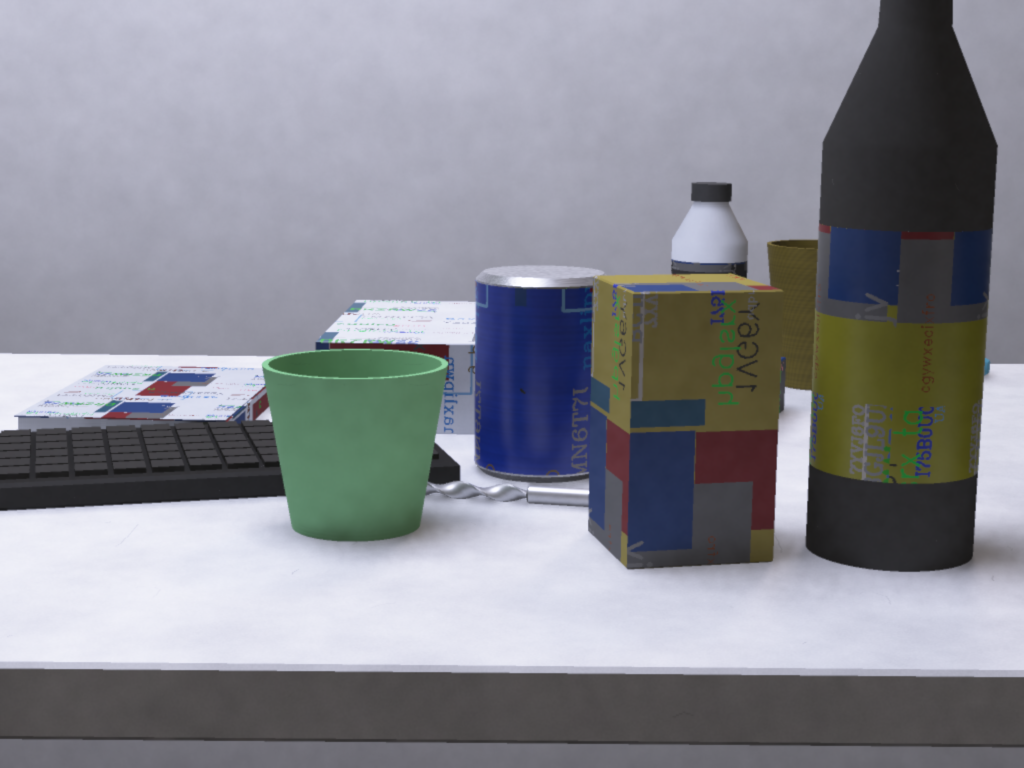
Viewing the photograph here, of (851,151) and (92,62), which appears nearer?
(851,151)

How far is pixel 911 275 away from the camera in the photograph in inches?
28.57

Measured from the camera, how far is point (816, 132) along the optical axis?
1.623m

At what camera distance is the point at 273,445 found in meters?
0.914

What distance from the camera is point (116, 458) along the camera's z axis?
34.56 inches

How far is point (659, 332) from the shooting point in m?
0.730

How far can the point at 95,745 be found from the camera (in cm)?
172.5

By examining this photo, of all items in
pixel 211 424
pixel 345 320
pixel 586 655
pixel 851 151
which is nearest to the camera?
pixel 586 655

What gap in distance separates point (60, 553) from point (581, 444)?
11.18 inches

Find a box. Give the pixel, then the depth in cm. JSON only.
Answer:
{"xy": [684, 418], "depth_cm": 74.0}

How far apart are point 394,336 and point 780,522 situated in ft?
1.022

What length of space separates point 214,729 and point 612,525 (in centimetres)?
22.0

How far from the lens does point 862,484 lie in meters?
0.748

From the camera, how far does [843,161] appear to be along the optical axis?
2.413ft

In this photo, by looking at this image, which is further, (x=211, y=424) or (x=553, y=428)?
(x=211, y=424)

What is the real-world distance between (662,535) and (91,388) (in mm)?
481

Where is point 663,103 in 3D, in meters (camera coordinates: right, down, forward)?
(0.145, -0.268, 1.617)

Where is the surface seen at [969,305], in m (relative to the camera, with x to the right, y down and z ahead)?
(0.198, -0.034, 0.735)
